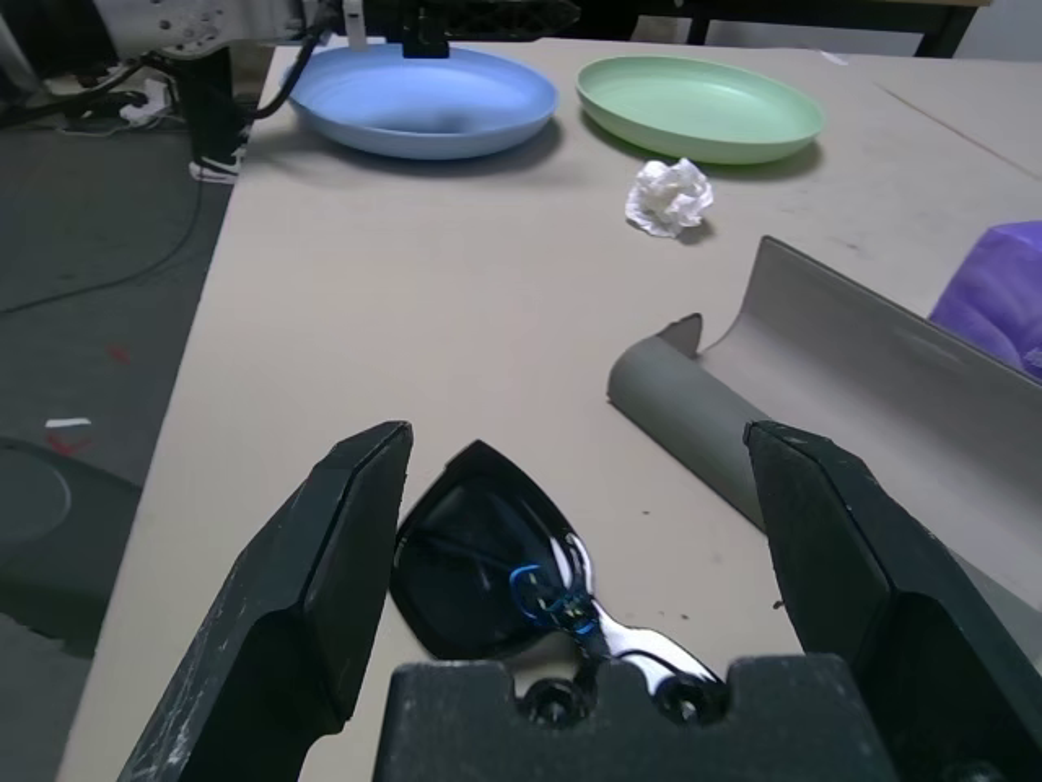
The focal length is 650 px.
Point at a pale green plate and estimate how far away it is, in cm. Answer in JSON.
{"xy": [696, 109], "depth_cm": 52.1}
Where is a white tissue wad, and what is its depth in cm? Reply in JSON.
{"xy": [668, 199], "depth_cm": 35.8}
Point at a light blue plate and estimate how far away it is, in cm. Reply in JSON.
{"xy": [472, 105], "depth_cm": 48.4}
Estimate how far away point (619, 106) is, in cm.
50.5
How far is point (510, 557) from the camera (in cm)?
18.1
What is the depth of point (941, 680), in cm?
7.3
